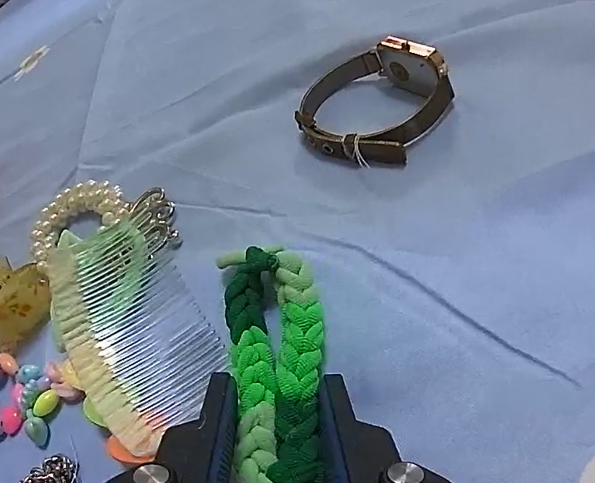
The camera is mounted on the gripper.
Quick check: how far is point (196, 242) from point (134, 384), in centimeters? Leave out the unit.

6.0

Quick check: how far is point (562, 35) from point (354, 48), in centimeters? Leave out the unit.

10.3

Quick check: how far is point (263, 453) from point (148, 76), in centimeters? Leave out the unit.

24.0

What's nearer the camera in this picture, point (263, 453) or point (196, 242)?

point (263, 453)

